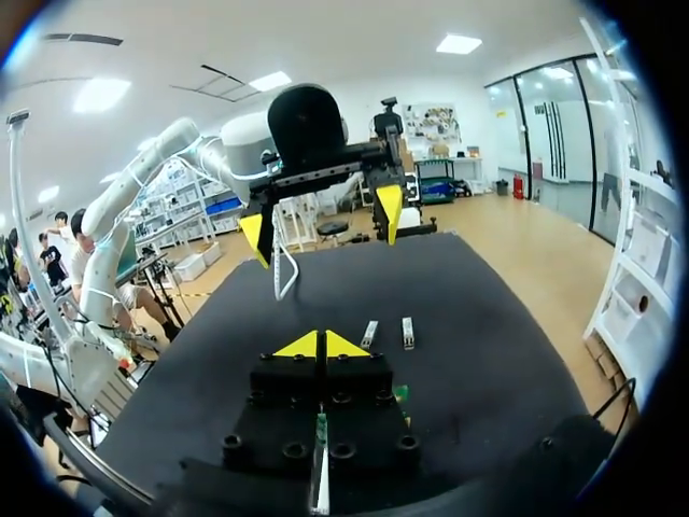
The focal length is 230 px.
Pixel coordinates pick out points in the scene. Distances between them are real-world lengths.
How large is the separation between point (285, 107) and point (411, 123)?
412.7 cm

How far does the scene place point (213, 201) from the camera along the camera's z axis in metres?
4.024

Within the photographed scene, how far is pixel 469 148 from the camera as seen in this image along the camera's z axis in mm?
3395

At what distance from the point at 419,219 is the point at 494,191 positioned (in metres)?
2.793

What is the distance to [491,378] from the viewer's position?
0.192 meters

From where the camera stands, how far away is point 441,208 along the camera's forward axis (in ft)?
10.217

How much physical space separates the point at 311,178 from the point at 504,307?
0.361 m

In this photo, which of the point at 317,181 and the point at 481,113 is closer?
the point at 317,181

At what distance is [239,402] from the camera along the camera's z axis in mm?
239

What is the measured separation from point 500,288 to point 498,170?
4.781m

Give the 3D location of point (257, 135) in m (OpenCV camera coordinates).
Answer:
(-0.113, -0.183, 0.314)

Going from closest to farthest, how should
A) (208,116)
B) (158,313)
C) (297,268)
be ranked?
(297,268)
(158,313)
(208,116)

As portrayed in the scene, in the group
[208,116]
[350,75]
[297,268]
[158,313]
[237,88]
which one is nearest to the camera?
[297,268]

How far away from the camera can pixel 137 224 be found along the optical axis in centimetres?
299.7

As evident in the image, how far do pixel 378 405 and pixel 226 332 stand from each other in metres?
0.405

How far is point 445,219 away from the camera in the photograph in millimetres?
2702

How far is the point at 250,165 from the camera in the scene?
1.120 feet

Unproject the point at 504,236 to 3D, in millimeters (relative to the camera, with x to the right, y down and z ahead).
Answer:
(1876, -153, 1908)

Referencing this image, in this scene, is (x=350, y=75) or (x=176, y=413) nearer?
(x=176, y=413)

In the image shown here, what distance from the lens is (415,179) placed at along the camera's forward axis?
3.167 m

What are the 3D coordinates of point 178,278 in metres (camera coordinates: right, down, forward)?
(-1.986, 0.365, 2.493)

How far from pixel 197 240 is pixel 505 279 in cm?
489.0

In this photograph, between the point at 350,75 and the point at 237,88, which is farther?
the point at 350,75
